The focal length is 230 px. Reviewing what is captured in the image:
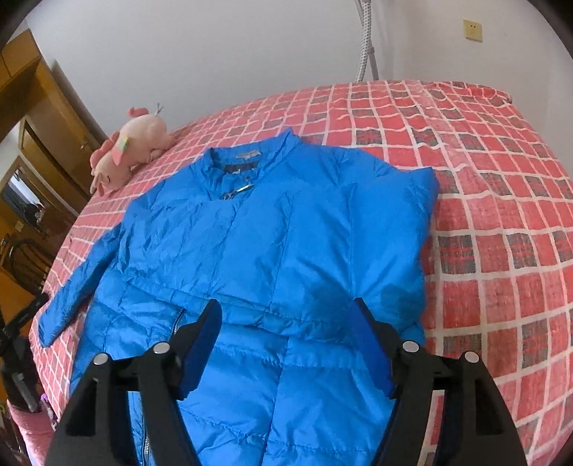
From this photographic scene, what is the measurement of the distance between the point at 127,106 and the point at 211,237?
4.874ft

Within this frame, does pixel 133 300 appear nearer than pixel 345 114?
Yes

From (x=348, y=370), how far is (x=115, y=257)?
37.8 cm

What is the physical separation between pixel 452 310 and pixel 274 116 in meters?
0.482

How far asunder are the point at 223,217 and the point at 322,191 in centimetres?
12.0

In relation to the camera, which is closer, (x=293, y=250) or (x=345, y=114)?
(x=293, y=250)

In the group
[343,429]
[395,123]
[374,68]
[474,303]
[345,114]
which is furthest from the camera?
[374,68]

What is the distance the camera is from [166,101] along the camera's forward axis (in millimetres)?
1009

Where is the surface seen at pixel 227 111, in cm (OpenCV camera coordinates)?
(-17.8, -37.4, 61.3)

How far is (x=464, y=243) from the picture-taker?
0.175m

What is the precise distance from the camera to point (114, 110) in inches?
42.01

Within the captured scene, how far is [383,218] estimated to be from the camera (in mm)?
184

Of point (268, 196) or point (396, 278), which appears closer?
point (396, 278)

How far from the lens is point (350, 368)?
135mm

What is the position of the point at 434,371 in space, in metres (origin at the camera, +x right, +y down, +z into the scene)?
(0.051, 0.047, 0.055)

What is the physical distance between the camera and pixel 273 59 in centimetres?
75.7

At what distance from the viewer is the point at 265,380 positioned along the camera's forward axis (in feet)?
0.470

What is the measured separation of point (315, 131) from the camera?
0.368 meters

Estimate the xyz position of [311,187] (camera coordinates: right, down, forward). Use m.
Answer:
(0.029, -0.052, 0.257)

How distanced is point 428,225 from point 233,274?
18.5 cm

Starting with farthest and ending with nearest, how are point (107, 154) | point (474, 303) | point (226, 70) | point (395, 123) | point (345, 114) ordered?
1. point (226, 70)
2. point (107, 154)
3. point (345, 114)
4. point (395, 123)
5. point (474, 303)

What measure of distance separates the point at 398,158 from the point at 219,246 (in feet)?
0.828

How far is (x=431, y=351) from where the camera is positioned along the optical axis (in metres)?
0.136
